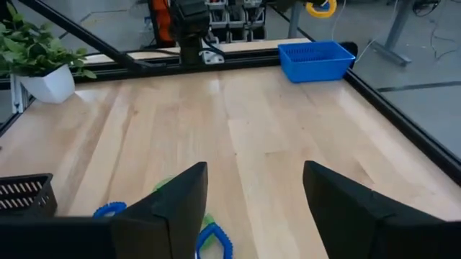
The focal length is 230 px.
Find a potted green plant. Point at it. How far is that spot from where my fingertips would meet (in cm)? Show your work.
Where the fingertips would meet: pixel (254, 170), depth ≈ 10.9 cm
Potted green plant: pixel (36, 60), depth ≈ 43.6 cm
Ahead = object depth - fingertip depth = 43.6 - 10.9 = 32.7 cm
Right of the fingertips ≈ -38.0 cm
Down from the fingertips ≈ -15.2 cm
Straight-line distance = sqrt(ahead^2 + right^2 + down^2) = sqrt(32.7^2 + (-38.0)^2 + (-15.2)^2) = 52.4 cm
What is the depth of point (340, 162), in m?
0.360
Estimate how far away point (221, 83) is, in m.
0.557
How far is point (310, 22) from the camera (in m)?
3.449
